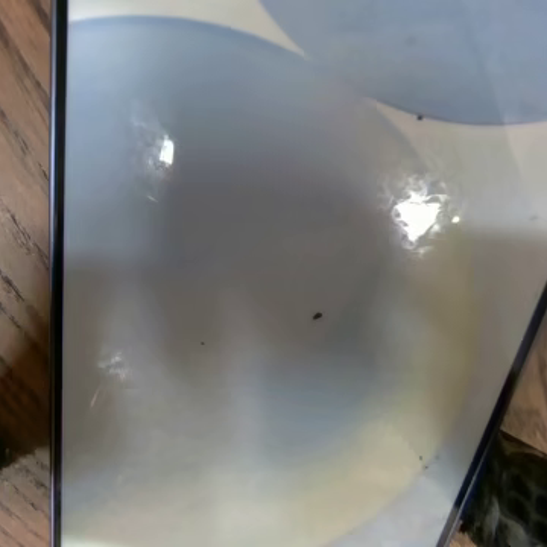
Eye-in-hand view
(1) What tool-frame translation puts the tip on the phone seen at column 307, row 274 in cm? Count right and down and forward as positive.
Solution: 1.3, -3.6, 0.4
